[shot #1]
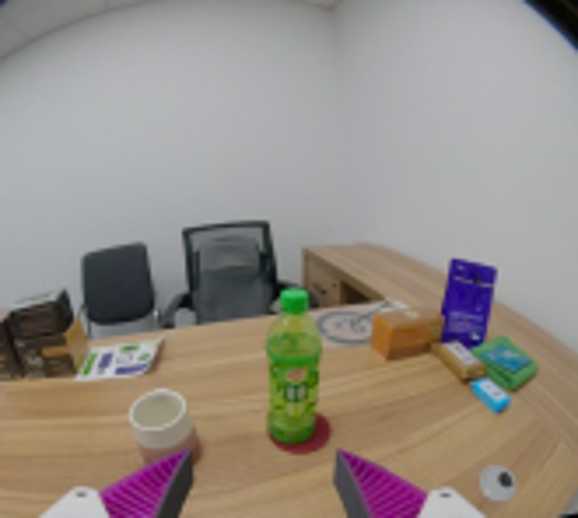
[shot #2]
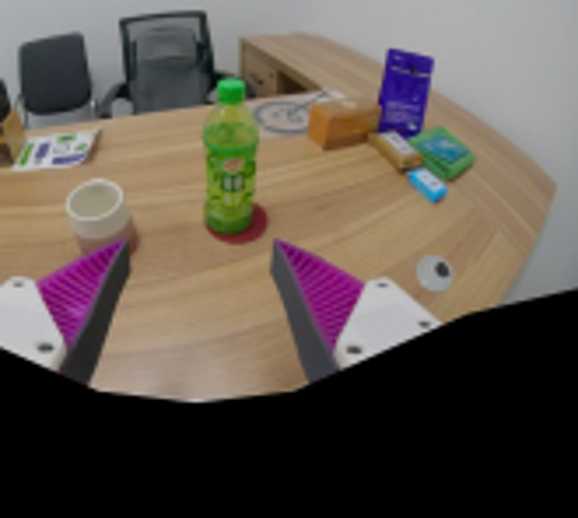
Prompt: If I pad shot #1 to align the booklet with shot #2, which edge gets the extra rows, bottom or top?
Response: Bottom

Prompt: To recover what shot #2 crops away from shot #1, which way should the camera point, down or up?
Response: Up

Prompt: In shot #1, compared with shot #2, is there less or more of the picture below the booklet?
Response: Less

